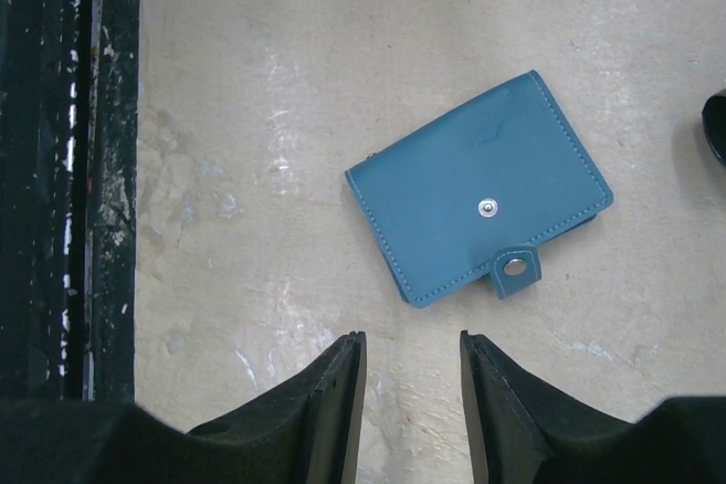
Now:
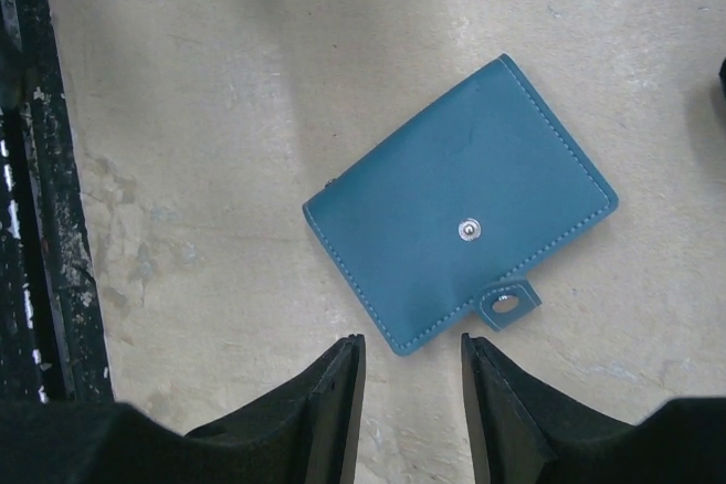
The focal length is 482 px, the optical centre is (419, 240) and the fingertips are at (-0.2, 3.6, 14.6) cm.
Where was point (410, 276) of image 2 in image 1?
[433, 240]
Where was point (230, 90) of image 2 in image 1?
[291, 69]
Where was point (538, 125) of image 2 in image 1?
[555, 130]
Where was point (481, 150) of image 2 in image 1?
[505, 144]
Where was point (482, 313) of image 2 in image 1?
[494, 274]
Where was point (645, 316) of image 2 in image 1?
[624, 305]
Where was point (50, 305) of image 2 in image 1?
[84, 238]
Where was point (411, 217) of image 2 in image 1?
[440, 191]
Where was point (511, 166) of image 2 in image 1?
[528, 160]
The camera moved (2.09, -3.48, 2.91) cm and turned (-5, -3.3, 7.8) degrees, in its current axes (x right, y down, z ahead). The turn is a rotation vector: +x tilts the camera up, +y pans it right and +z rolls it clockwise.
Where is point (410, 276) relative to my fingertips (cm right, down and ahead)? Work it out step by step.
Match in image 1: (433, 240)
Lens distortion: small
Corrected for the turn = (433, 240) rotated by (5, 3.3, -7.8) degrees = (458, 194)
Parallax in y = 194 - 276 = -82 px
Pixels from centre = 194 - 240 = -46 px
Depth = (focal length * move down - pixels from centre * move ahead) / parallax = (482 * (-3.48) - (-46) * 2.91) / (-82) = (-1677.36 - (-133.86)) / (-82) = -1543.5 / (-82) = 18.8 cm
Right of the camera = (x - centre x) * depth / focal length = (410 - 419) * 18.8 / 482 = -0.4 cm
Down from the camera = (y - centre y) * depth / focal length = (276 - 240) * 18.8 / 482 = 1.4 cm
From the fingertips = (right, down, depth) - fingertips = (-0.4, 1.4, 18.8) - (-0.2, 3.6, 14.6) = (-0.2, -2.2, 4.2) cm
Is that point where the fingertips would close? no
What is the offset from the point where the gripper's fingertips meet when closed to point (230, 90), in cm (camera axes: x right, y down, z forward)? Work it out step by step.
Match in image 1: (291, 69)
Lens distortion: small
Corrected for the turn = (291, 69) rotated by (5, 3.3, -7.8) degrees = (291, 41)
Parallax in x = 291 - 230 = 61 px
Pixels from centre = 291 - 419 = -128 px
Depth = (focal length * move right - pixels from centre * move ahead) / parallax = (482 * 2.09 - (-128) * 2.91) / 61 = (1007.38 - (-372.48)) / 61 = 1379.86 / 61 = 22.6 cm
Right of the camera = (x - centre x) * depth / focal length = (230 - 419) * 22.6 / 482 = -8.9 cm
Down from the camera = (y - centre y) * depth / focal length = (90 - 240) * 22.6 / 482 = -7.0 cm
From the fingertips = (right, down, depth) - fingertips = (-8.9, -7.0, 22.6) - (-0.2, 3.6, 14.6) = (-8.7, -10.6, 8.0) cm
Is that point where the fingertips would close? no
